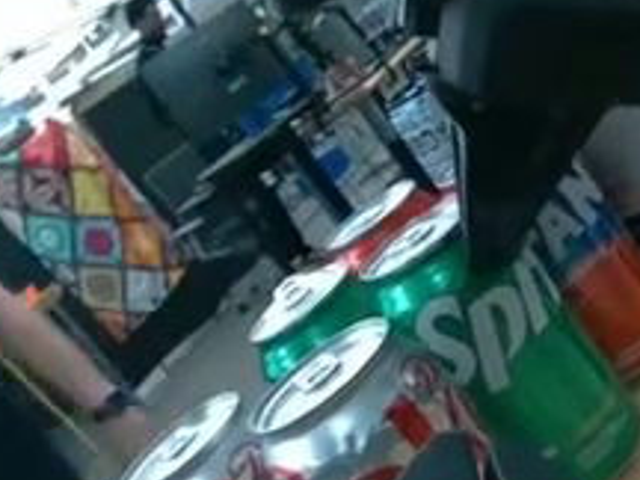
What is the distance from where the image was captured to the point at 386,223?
449mm

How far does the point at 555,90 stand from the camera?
22.7 centimetres

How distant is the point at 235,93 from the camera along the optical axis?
4.081 m

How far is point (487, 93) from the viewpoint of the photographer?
8.95 inches

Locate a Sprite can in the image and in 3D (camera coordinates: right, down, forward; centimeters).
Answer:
(537, 345), at (8.2, 3.9, 35.3)

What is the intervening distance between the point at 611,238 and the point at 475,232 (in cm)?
11.5

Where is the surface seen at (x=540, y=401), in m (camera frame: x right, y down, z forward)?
(0.083, 0.061, 0.354)

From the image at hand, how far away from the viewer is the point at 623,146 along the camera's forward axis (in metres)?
0.436

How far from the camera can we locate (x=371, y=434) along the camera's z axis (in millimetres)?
273

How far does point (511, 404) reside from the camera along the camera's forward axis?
35.4cm

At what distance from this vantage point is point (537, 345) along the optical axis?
1.158 feet

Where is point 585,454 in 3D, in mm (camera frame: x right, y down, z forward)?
(102, 83, 358)
